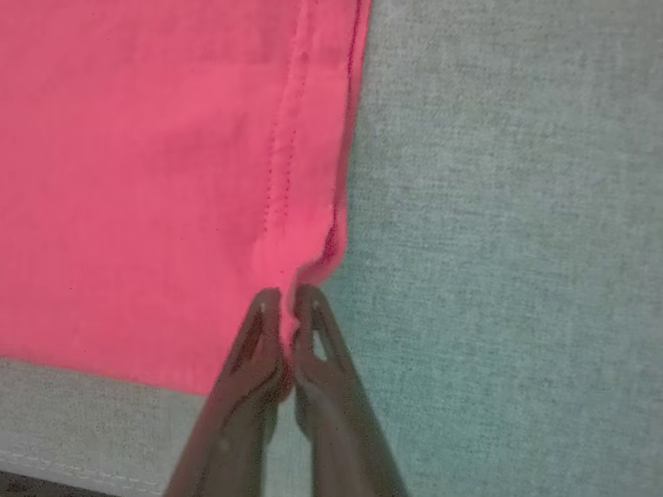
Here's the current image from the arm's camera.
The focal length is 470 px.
Pixel (30, 205) sits 149 mm from the camera.
Straight-line distance, pixel (558, 380) to pixel (397, 84): 101 mm.
The estimated depth of pixel (324, 75) from the camera is 142 mm.
Pixel (397, 84) lies at roughly 147 mm from the camera.
Measured from the camera, pixel (558, 380) is 144 mm away.
The distance from the camera to pixel (20, 281) is 152 mm.
